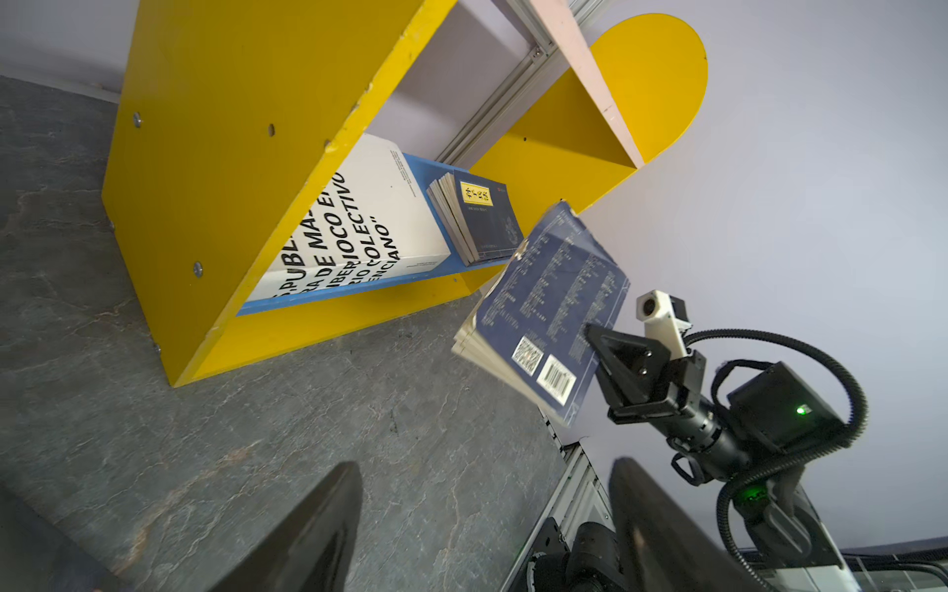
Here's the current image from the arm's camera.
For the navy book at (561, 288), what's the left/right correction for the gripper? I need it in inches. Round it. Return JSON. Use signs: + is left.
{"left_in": -3}
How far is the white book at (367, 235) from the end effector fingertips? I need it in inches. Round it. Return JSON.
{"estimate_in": 10}
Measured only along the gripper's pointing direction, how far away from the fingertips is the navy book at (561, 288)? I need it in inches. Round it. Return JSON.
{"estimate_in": 9}
